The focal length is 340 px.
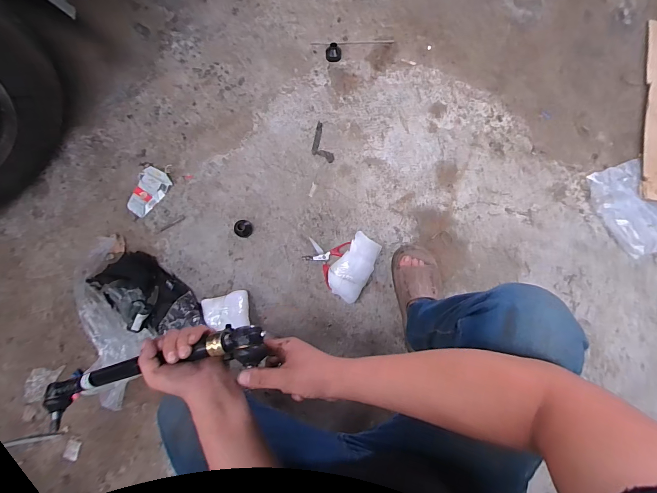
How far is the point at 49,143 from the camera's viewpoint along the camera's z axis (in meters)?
0.830

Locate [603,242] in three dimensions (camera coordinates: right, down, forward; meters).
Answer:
(0.693, -0.010, 0.866)

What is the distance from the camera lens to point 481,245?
0.871 meters

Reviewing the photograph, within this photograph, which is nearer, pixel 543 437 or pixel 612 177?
pixel 543 437

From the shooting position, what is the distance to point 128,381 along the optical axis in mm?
789

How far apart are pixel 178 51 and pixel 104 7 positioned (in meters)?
0.259

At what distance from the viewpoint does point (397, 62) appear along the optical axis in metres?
0.954

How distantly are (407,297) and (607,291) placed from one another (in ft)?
1.684

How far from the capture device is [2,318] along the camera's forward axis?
809 millimetres

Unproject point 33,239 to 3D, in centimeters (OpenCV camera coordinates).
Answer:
(-70.1, -1.8, 81.6)

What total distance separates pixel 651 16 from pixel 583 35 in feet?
0.597

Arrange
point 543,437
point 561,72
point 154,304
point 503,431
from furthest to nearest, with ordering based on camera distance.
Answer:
1. point 561,72
2. point 154,304
3. point 503,431
4. point 543,437

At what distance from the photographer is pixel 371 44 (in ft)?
3.164

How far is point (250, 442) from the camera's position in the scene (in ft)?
1.473

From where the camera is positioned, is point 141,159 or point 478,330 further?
point 141,159

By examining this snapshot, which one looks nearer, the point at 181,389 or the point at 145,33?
the point at 181,389

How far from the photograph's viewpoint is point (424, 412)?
38.2 cm

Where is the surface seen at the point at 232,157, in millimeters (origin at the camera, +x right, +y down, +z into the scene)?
(-250, -233, 896)

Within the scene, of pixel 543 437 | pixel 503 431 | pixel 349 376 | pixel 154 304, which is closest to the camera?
pixel 543 437

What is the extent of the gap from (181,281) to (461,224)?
711 millimetres

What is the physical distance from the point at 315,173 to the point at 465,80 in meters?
0.492

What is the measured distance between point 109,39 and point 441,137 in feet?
3.056

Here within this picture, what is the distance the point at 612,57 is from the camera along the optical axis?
0.949 meters
